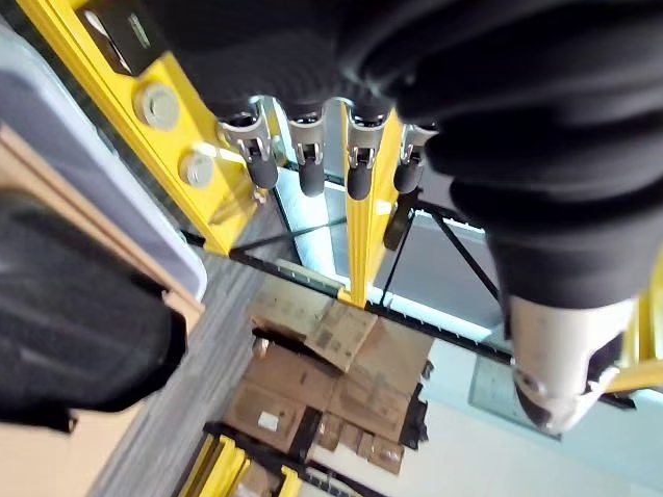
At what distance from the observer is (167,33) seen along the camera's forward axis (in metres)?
0.08

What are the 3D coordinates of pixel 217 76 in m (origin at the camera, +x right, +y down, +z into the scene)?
(-0.030, -0.046, 0.090)

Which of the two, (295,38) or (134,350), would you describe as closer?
(295,38)

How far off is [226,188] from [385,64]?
0.92m

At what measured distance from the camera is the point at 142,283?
14.36 inches

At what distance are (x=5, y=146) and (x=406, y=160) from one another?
0.28 m

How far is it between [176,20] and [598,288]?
0.10m

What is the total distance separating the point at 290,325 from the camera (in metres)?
1.67

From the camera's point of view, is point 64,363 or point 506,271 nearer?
point 506,271

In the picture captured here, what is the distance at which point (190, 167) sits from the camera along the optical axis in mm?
757

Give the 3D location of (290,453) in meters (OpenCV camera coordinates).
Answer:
(-0.222, 1.120, 1.709)

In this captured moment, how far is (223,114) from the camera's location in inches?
4.28

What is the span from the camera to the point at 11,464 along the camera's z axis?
0.914 feet

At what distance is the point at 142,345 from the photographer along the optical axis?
0.40m

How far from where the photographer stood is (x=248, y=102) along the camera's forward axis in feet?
0.34

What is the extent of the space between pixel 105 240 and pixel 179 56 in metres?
0.29

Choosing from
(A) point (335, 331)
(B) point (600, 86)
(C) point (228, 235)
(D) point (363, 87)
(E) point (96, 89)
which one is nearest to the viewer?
(B) point (600, 86)

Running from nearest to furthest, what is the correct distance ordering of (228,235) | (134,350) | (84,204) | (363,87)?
(363,87) → (84,204) → (134,350) → (228,235)

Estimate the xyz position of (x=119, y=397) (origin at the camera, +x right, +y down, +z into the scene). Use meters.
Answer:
(-0.259, 0.182, 0.390)

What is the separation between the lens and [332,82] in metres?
0.09

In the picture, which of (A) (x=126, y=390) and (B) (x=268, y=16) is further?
(A) (x=126, y=390)

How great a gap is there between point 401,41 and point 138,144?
75.3 centimetres

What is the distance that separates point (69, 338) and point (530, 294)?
38.7cm
